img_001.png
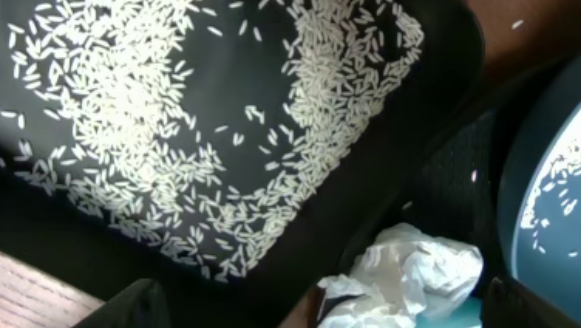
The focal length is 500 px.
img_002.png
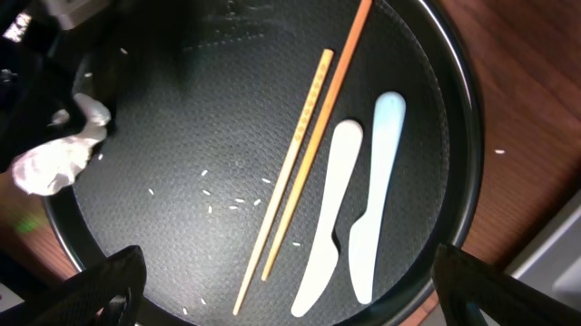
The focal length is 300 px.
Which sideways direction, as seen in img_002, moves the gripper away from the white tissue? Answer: Right.
